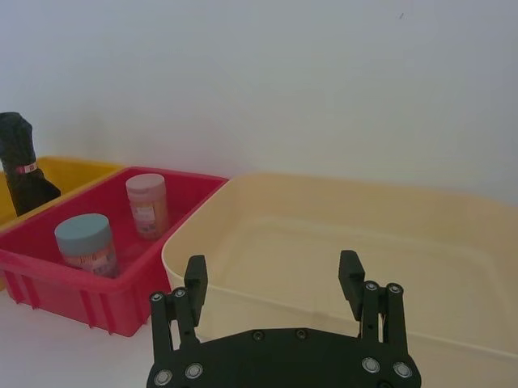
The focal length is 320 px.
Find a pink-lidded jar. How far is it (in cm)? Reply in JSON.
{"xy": [144, 187], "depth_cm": 40.5}
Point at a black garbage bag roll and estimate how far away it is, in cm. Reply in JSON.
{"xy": [31, 190], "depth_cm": 45.5}
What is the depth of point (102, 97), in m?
0.496
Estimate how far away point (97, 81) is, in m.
0.485
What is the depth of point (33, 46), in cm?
48.7
